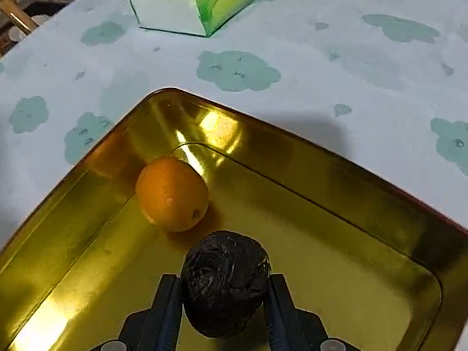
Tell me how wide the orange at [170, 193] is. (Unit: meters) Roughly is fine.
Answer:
0.04 meters.
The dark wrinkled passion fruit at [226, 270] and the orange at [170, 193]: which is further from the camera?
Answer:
The orange.
